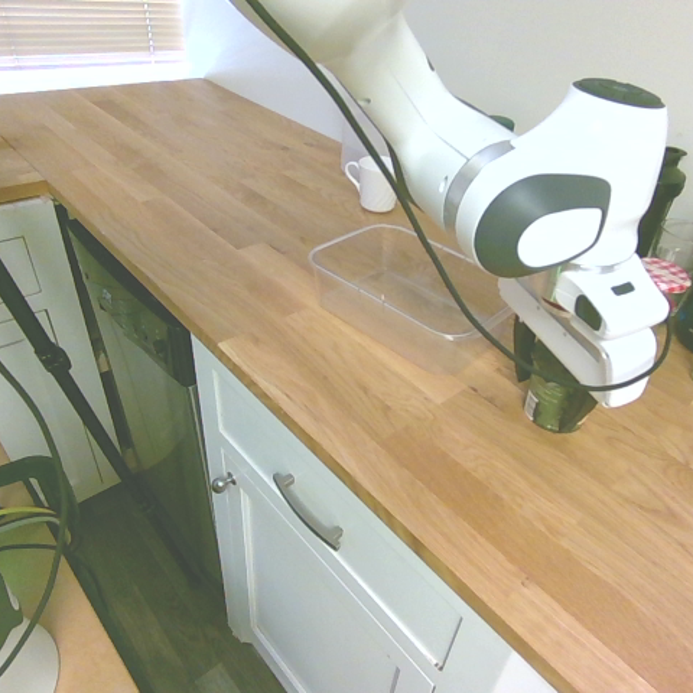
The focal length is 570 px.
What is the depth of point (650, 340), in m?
0.476
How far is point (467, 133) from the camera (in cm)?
43.7
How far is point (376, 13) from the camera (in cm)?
27.4
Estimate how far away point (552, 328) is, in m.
0.558
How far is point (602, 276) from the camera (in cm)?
47.3
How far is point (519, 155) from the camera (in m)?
0.397
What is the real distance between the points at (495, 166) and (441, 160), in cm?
5.7
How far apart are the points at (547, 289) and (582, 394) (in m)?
0.119
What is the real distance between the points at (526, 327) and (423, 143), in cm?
24.9
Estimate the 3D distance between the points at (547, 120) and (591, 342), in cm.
20.1
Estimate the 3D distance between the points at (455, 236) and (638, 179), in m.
0.140
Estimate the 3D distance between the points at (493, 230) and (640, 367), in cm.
19.4
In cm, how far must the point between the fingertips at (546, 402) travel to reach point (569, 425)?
5.5
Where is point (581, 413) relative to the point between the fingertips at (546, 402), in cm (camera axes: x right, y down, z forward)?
1.7, 0.6, -6.4
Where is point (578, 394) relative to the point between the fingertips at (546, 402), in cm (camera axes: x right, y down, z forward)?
0.6, -1.6, -8.5
